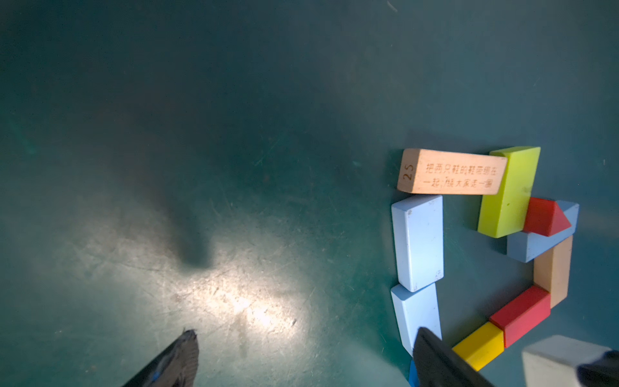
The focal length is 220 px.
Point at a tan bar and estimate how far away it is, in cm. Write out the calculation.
Pixel: (452, 173)
Opposite edges: (450, 194), (454, 152)
Size in pixels = √((454 - 450)² + (194 - 152)²) = 42 px
Physical size ≈ 2.5 cm
Depth = focal length · physical size / size in pixels = 220 · 2.5 / 42 = 13.1 cm
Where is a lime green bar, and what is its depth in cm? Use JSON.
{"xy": [509, 191], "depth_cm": 15.2}
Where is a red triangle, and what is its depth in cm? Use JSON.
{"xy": [543, 217], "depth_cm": 15.5}
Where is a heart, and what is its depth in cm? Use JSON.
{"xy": [552, 268], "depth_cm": 19.5}
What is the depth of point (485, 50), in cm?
13.4
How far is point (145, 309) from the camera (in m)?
0.12
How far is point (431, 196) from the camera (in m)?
0.14
